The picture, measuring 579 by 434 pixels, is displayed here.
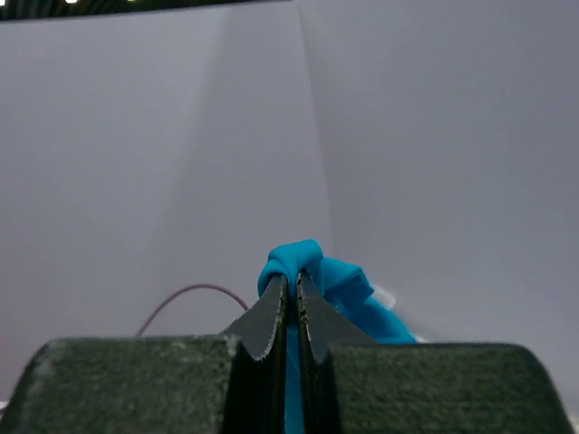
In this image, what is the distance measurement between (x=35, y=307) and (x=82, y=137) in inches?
14.12

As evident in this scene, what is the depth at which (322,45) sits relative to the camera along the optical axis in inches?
35.59

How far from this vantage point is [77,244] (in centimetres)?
73.9

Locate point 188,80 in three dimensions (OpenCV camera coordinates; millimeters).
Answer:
(-251, -329, 821)

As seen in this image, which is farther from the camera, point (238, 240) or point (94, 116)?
point (238, 240)

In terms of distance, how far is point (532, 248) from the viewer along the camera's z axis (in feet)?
2.248

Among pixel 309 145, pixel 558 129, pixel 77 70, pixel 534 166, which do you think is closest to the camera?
pixel 558 129

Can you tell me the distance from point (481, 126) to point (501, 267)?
0.301 meters

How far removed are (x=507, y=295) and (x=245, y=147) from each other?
0.708 m

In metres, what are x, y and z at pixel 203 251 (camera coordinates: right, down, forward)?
(-0.240, 0.075, 0.911)

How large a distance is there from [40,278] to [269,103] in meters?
0.664

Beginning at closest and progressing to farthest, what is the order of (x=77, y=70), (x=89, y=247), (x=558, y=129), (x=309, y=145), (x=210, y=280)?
1. (x=558, y=129)
2. (x=77, y=70)
3. (x=89, y=247)
4. (x=210, y=280)
5. (x=309, y=145)

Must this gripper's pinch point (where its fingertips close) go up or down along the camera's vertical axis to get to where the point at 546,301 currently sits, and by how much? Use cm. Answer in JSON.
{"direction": "down", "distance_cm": 14.0}

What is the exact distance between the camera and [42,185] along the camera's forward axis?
687mm

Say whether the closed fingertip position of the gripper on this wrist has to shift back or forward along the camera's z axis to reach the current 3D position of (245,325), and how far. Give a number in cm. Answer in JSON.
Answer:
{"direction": "back", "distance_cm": 6.3}

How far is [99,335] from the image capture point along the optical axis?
795mm

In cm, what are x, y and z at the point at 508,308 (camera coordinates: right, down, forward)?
(46.7, 19.0, 77.6)

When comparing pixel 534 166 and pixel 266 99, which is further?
pixel 266 99

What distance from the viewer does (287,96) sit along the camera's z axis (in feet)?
3.208

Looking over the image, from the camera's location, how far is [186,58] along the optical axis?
812mm

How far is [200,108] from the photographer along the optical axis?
0.845 meters

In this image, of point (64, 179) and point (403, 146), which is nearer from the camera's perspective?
point (64, 179)

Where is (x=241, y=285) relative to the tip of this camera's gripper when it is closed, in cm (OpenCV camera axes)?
(-15.6, 15.9, 85.5)

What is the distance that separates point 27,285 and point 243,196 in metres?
0.508

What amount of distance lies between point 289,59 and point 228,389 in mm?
1033

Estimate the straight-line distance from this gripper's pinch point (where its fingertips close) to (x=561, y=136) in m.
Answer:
0.638

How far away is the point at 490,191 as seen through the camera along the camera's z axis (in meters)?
0.708
